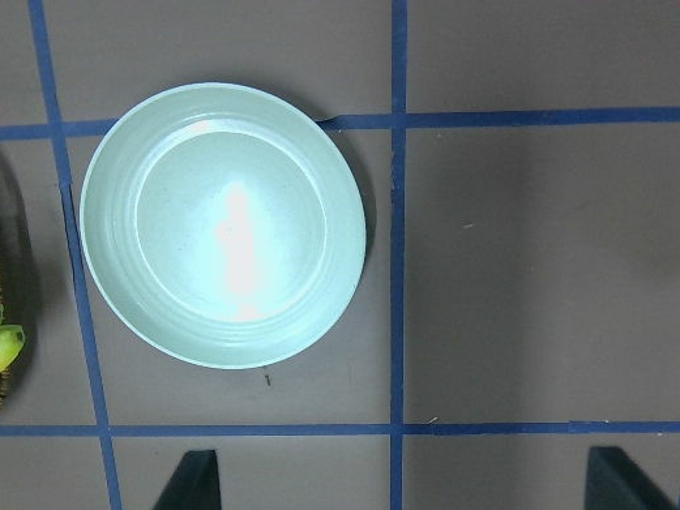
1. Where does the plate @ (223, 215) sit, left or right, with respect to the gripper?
left
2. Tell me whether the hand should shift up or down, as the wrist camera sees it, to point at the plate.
up
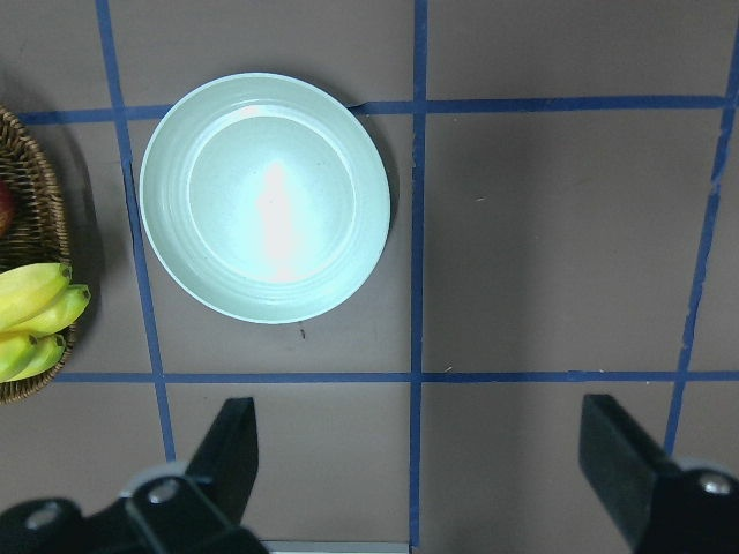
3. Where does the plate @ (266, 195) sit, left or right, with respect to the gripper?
left
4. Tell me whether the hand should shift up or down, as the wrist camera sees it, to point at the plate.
up
